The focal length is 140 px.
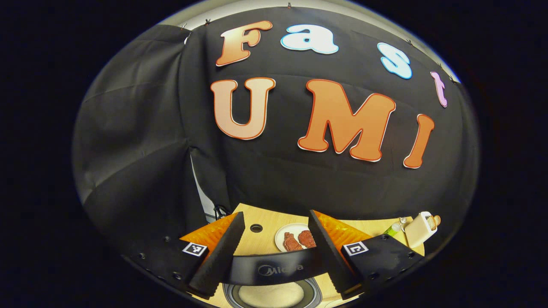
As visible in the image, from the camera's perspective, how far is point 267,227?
529 mm

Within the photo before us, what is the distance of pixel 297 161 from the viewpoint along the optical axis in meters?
0.564

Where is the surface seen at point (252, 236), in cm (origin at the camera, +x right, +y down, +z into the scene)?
(-9.0, 38.3, 47.4)

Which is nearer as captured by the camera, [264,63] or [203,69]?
[264,63]

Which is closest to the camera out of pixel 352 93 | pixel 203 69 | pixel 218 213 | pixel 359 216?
pixel 352 93

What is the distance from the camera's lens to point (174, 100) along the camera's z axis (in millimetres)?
553

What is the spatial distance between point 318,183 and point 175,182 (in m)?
0.785

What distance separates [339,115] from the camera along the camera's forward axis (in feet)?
1.431

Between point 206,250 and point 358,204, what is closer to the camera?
point 206,250

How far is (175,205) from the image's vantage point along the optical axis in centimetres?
64.3

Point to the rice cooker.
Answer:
(274,295)

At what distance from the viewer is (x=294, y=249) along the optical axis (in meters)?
0.402

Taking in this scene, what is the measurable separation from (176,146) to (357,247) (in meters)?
0.835

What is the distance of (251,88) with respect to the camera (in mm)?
490

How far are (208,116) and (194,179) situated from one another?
49.5cm

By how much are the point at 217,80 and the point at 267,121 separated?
35.1 centimetres

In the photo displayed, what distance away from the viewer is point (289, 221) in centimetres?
57.0

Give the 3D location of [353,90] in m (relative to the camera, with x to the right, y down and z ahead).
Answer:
(0.289, -0.271, 0.381)
